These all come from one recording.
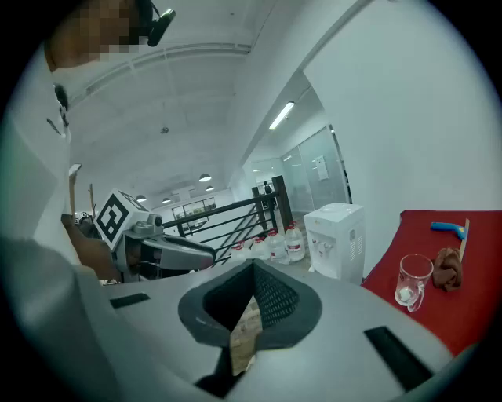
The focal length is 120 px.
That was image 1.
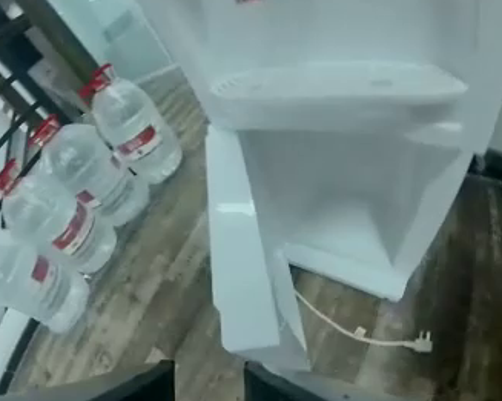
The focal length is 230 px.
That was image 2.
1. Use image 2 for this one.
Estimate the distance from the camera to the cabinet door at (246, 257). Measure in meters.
0.15
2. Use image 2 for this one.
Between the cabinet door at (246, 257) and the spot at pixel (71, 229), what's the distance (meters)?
0.82
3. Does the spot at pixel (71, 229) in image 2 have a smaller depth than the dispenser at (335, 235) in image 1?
no
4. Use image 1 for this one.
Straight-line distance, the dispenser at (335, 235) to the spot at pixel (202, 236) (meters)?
2.11
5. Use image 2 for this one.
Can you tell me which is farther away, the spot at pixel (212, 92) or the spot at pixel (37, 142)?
spot at pixel (37, 142)
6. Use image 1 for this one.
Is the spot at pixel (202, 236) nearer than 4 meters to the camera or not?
yes
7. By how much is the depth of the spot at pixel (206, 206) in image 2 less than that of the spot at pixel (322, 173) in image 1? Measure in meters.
2.31
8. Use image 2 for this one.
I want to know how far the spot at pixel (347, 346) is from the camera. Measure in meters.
0.41
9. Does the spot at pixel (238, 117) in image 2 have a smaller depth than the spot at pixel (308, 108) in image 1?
yes
